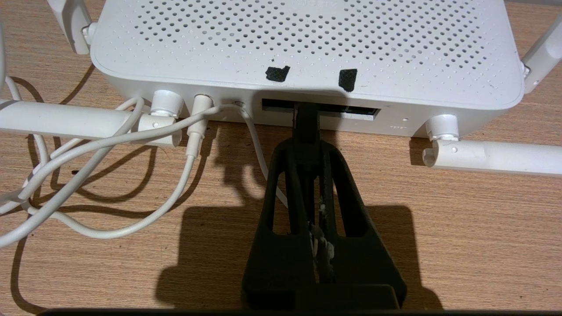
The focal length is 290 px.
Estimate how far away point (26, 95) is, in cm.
15.4
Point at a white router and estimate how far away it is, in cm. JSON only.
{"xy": [408, 67], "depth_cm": 12.4}
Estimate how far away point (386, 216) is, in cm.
13.8
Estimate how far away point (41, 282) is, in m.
0.123
